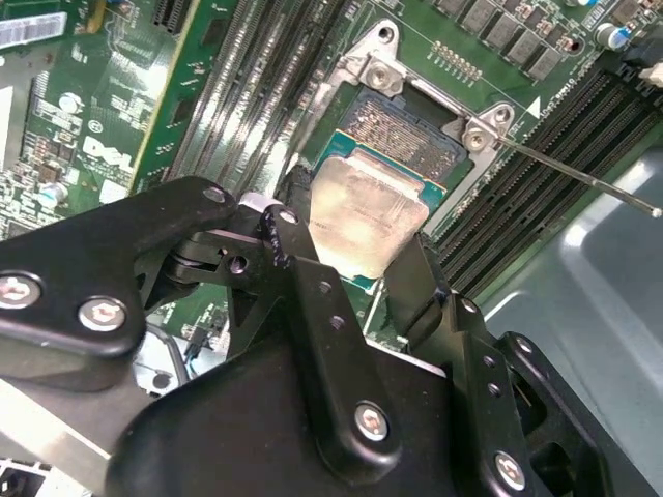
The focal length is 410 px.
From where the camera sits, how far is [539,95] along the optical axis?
0.156 metres

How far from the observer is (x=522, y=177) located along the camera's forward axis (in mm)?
175

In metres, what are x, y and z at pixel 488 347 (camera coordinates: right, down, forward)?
(0.039, 0.025, 0.100)

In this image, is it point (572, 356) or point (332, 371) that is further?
point (572, 356)

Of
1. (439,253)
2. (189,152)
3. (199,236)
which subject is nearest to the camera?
(199,236)

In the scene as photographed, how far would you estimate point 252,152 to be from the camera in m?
0.169

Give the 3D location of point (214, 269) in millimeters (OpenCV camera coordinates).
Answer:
(-29, 6, 104)

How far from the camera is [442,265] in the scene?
20.2 centimetres

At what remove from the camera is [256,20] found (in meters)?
0.141

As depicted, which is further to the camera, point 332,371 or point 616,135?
point 616,135

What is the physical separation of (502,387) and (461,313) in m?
0.031

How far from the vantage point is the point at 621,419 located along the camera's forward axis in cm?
13.7

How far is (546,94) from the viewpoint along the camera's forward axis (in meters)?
0.156

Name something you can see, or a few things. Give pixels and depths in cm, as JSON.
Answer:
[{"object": "cpu", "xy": [368, 206], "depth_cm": 14.3}]

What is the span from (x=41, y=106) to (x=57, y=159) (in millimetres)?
23

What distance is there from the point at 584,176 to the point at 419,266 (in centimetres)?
5.7

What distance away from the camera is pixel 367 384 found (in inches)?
2.69

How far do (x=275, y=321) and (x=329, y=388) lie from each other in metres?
0.029
